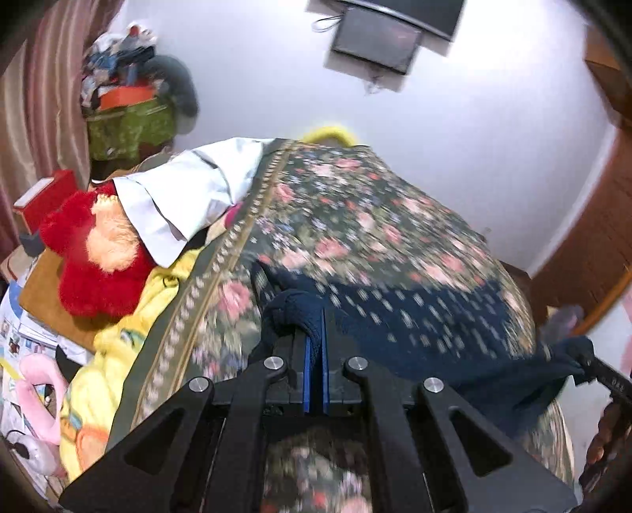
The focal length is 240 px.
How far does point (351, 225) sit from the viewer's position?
51.5cm

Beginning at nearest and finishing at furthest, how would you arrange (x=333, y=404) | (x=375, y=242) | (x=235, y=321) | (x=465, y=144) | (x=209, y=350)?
(x=333, y=404) → (x=209, y=350) → (x=235, y=321) → (x=375, y=242) → (x=465, y=144)

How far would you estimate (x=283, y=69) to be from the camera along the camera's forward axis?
1.011 m

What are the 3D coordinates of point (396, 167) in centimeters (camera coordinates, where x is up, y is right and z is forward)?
(52.3, 48.1, 133.9)

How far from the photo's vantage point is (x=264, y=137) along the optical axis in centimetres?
129.3

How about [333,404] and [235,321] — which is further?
[235,321]

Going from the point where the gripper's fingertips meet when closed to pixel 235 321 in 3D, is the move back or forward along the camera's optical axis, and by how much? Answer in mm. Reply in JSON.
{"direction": "forward", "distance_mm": 156}

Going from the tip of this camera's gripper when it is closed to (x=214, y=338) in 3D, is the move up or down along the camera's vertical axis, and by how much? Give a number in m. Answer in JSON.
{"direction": "down", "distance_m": 0.066}

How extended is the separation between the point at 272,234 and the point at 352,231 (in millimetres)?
175

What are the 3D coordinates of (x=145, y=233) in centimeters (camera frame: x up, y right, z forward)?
(3.4, -28.0, 32.6)

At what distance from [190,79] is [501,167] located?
1984mm

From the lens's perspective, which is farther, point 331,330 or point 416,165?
point 416,165

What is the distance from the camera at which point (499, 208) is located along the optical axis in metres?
1.379

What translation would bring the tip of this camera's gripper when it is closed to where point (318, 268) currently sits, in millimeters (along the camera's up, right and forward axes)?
(12, 4, 263)

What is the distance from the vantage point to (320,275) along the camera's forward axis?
1.242 ft

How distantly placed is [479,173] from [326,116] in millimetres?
1031

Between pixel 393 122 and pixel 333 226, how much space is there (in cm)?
102.3

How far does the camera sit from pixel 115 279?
0.281m

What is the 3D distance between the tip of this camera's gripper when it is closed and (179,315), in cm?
20.9

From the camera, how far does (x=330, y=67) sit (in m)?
0.988

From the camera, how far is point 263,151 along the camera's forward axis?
1.917 feet

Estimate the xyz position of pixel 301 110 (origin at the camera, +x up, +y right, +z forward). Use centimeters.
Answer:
(79.7, -8.2, 117.2)

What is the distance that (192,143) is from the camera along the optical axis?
4.316 feet

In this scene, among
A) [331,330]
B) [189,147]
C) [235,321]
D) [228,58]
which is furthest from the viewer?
[189,147]

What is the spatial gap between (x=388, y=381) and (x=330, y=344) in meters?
0.027

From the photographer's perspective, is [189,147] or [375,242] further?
[189,147]

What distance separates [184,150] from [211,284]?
58.07 inches
